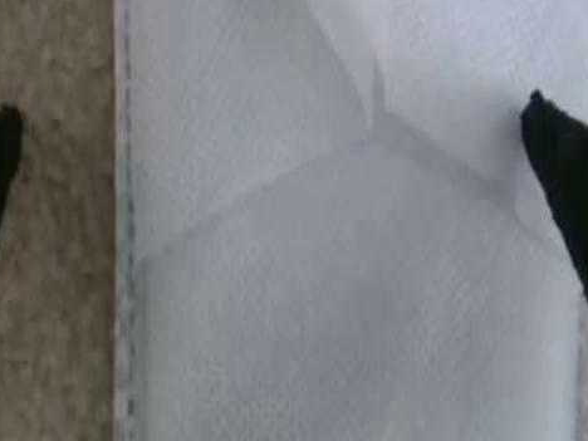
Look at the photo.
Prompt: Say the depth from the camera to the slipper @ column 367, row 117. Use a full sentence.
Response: The distance from the camera to the slipper @ column 367, row 117 is 12.6 cm.

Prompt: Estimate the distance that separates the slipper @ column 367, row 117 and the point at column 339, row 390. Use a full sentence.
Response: Between the slipper @ column 367, row 117 and the point at column 339, row 390, the distance is 4.2 cm.

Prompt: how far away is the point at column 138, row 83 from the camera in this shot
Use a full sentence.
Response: Seen from the camera, the point at column 138, row 83 lies at a depth of 12.0 cm.

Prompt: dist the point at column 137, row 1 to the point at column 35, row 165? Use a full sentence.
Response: The point at column 35, row 165 lies at a distance from the point at column 137, row 1 of about 3.2 cm.

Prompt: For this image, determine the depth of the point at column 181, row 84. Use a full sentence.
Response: The camera depth at the point at column 181, row 84 is 11.9 cm.

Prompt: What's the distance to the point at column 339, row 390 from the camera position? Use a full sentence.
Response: From the lens, the point at column 339, row 390 is about 12.8 cm away.

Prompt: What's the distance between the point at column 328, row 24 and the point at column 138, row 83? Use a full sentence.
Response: Between the point at column 328, row 24 and the point at column 138, row 83, the distance is 3.9 cm.

